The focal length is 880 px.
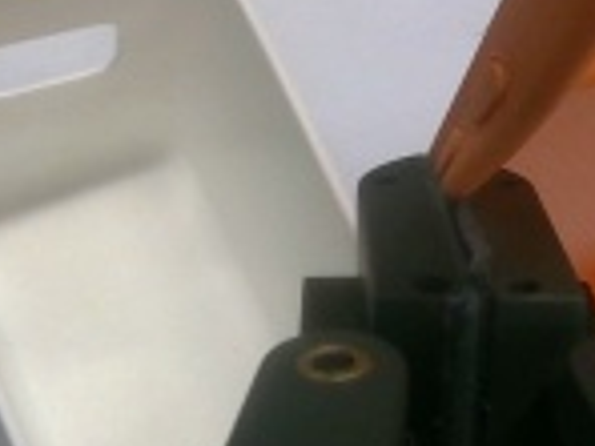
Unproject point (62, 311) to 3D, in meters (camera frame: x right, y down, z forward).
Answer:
(-0.075, 0.029, 0.290)

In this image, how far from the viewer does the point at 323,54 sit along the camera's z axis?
360 mm

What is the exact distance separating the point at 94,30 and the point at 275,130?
115 mm

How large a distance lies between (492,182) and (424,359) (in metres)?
0.04

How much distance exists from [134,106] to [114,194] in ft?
0.11

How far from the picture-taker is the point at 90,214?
0.31m

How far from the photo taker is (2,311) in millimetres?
286

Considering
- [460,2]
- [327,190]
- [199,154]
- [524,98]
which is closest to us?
[524,98]

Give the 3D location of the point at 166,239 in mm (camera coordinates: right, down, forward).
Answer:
(-44, 6, 308)

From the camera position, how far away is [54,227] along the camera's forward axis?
0.30 meters

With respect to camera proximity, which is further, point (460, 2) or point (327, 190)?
point (460, 2)

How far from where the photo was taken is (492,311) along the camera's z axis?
86 millimetres

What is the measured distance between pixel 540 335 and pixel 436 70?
295 mm

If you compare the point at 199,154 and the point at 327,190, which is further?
the point at 199,154

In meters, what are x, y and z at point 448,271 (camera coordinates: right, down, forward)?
(0.016, 0.005, 0.093)

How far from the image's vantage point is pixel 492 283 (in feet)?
0.29

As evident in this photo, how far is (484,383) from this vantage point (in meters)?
0.09

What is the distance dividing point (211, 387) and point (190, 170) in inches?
3.08

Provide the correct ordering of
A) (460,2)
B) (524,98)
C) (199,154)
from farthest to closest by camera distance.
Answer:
(460,2), (199,154), (524,98)

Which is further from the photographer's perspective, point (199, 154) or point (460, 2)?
point (460, 2)

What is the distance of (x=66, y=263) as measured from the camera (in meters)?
0.30

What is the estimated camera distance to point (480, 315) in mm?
87

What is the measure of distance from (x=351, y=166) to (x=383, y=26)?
0.231 ft
